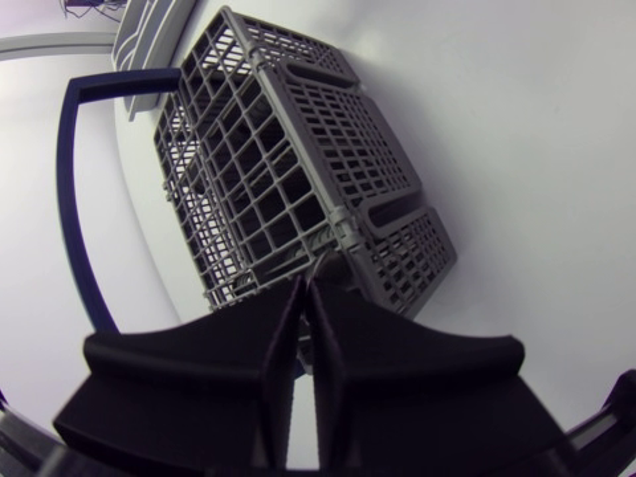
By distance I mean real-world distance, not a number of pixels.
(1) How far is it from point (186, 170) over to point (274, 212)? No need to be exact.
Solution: 4 inches
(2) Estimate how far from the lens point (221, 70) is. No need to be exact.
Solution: 7 inches
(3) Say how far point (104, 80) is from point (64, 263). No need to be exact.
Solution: 24 inches
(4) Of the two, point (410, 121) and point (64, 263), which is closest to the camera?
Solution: Point (410, 121)
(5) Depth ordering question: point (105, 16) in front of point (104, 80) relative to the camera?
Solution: No
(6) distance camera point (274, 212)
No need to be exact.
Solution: 6 inches
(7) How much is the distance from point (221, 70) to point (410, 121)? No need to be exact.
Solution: 6 inches
